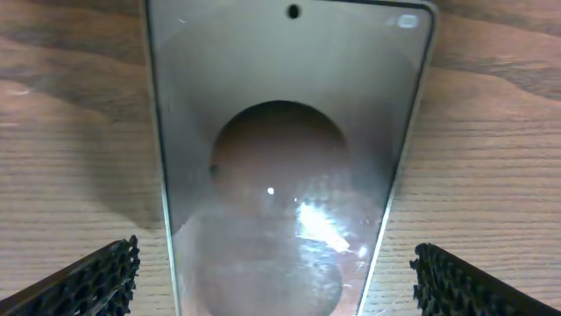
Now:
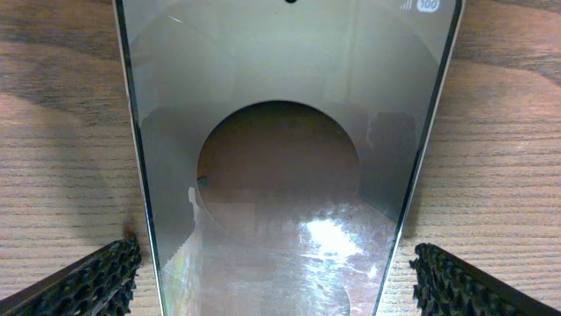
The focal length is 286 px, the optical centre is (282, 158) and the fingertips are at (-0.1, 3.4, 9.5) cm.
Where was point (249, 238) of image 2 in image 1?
[253, 220]
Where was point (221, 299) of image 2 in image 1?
[227, 277]
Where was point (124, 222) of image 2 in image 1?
[142, 208]
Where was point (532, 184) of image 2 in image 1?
[502, 175]
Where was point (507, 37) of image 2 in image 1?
[476, 47]
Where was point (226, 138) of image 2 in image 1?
[235, 133]
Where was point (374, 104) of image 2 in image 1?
[363, 105]
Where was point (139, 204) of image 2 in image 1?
[156, 192]
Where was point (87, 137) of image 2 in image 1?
[111, 131]
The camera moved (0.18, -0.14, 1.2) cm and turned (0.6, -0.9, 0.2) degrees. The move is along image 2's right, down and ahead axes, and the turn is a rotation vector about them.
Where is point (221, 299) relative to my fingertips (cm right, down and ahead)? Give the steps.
In image 1: (227, 277)
Lens distortion: small
Without the rotation = (227, 277) rotated by (-0.6, 0.9, -0.2) degrees = (232, 280)
Disparity in y = 280 - 299 = -19 px
Pixels from centre = 280 - 158 = 122 px
Depth = (focal length * move down - pixels from centre * move ahead) / disparity = (286 * (-0.14) - 122 * 1.2) / (-19) = (-40.04 - 146.4) / (-19) = -186.44 / (-19) = 9.8 cm
Right of the camera = (x - centre x) * depth / focal length = (221 - 282) * 9.8 / 286 = -2.1 cm
Down from the camera = (y - centre y) * depth / focal length = (299 - 158) * 9.8 / 286 = 4.8 cm
From the fingertips = (right, down, depth) - fingertips = (-2.1, 4.8, 9.8) - (-0.1, 3.4, 9.5) = (-2.0, 1.4, 0.3) cm
Between the fingers? maybe
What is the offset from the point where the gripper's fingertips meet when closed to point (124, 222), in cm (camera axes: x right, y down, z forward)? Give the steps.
In image 1: (142, 208)
Lens distortion: small
Without the rotation = (142, 208) rotated by (-0.6, 0.9, -0.2) degrees = (147, 211)
Disparity in x = 147 - 124 = 23 px
Pixels from centre = 147 - 282 = -135 px
Depth = (focal length * move right - pixels from centre * move ahead) / disparity = (286 * 0.18 - (-135) * 1.2) / 23 = (51.48 - (-162)) / 23 = 213.48 / 23 = 9.3 cm
Right of the camera = (x - centre x) * depth / focal length = (124 - 282) * 9.3 / 286 = -5.1 cm
Down from the camera = (y - centre y) * depth / focal length = (222 - 158) * 9.3 / 286 = 2.1 cm
From the fingertips = (right, down, depth) - fingertips = (-5.1, 2.1, 9.3) - (-0.1, 3.4, 9.5) = (-5.0, -1.3, -0.2) cm
Between the fingers? no
